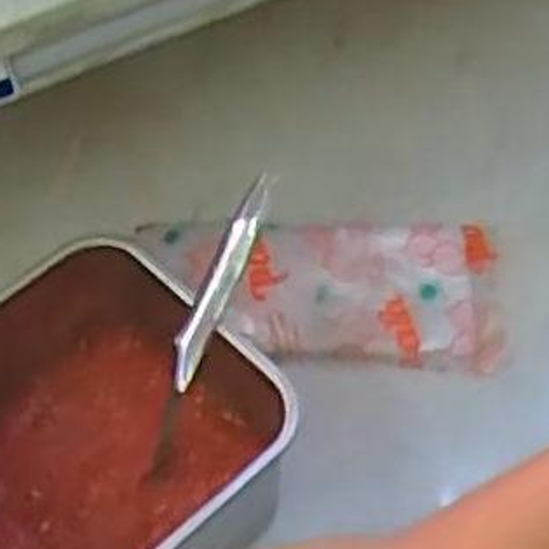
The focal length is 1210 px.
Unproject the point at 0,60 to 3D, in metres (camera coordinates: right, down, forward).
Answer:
(-0.133, -0.104, 0.580)

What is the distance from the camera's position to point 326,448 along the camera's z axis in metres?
0.665

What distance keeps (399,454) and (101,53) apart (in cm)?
26.9

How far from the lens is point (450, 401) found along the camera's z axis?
0.683m

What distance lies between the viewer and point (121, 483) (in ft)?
1.994

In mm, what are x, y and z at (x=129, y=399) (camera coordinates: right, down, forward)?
(-76, 65, 639)

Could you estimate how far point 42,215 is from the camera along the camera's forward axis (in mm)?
774

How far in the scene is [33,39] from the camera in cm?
57.7

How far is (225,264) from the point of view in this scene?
1.890 feet

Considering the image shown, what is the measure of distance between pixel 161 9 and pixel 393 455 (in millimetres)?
270

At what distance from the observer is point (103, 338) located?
2.111 feet

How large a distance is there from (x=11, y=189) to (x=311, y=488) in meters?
0.280

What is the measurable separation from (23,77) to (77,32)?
0.119 feet

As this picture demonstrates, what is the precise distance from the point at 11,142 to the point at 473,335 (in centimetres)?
31.7

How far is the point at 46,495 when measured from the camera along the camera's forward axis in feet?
2.005

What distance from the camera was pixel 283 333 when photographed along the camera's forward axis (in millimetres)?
686

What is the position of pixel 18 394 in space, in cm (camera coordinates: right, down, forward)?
(-13.4, 6.2, 63.8)
